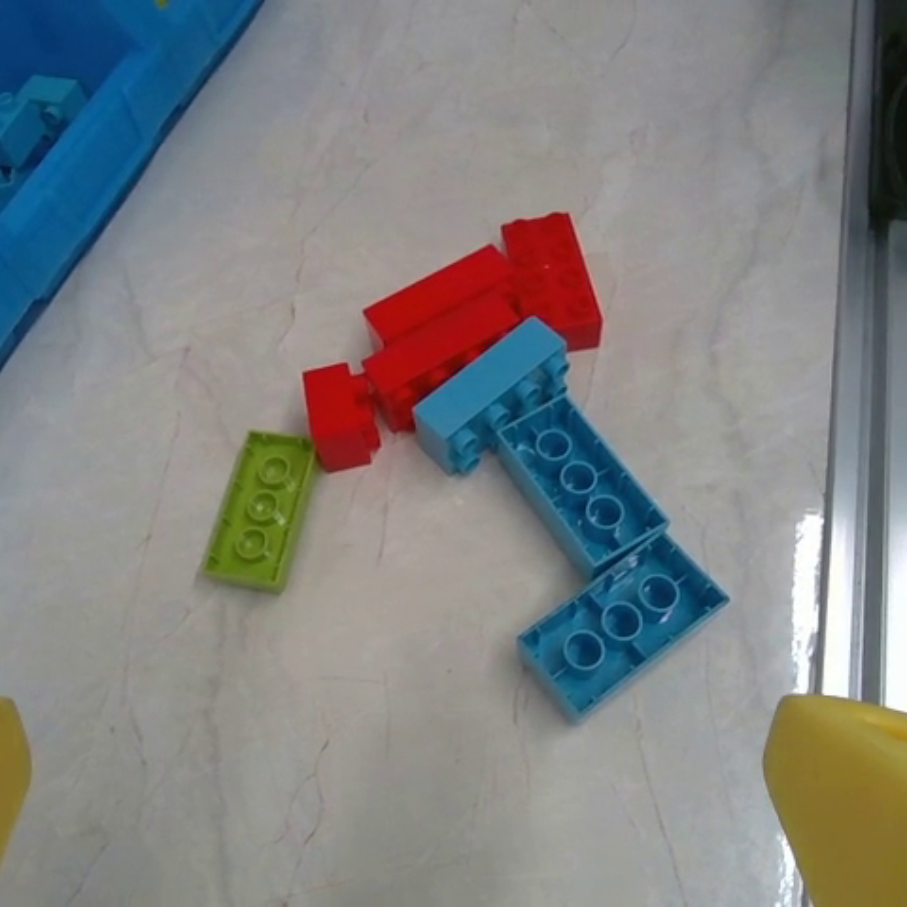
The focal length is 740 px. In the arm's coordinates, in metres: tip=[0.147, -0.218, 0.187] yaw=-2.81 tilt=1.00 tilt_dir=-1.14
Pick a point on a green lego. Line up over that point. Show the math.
Green lego: pixel (256, 537)
Spot straight below the gripper: (477, 830)
Offset right in the image ≈ -0.079 m
Offset up in the image ≈ 0.103 m
Image right, in the arm's axes = (cos(yaw), sin(yaw)) = (cos(-2.81), sin(-2.81)) = (-0.946, -0.326)
Image up, in the arm's axes = (-sin(yaw), cos(yaw)) = (0.326, -0.946)
Move = offset right · image right + offset up · image up = -0.079 · (-0.946, -0.326) + 0.103 · (0.326, -0.946) = (0.108, -0.072) m
Target = tip + move = (0.147, -0.218) + (0.108, -0.072) = (0.255, -0.290) m
Length of the move = √(0.108² + (-0.072)²) = 0.130 m
Lined up before the move (within 0.02 m)? 0.130 ≥ 0.02, so no
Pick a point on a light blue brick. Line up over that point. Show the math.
Light blue brick: pixel (516, 376)
Spot straight below the gripper: (477, 830)
Offset right in the image ≈ 0.027 m
Offset up in the image ≈ 0.152 m
Image right, in the arm's axes = (cos(yaw), sin(yaw)) = (cos(-2.81), sin(-2.81)) = (-0.946, -0.326)
Image up, in the arm's axes = (-sin(yaw), cos(yaw)) = (0.326, -0.946)
Move = offset right · image right + offset up · image up = 0.027 · (-0.946, -0.326) + 0.152 · (0.326, -0.946) = (0.024, -0.153) m
Target = tip + move = (0.147, -0.218) + (0.024, -0.153) = (0.171, -0.371) m
Length of the move = √(0.024² + (-0.153)²) = 0.155 m
Lined up before the move (within 0.02 m)? 0.155 ≥ 0.02, so no
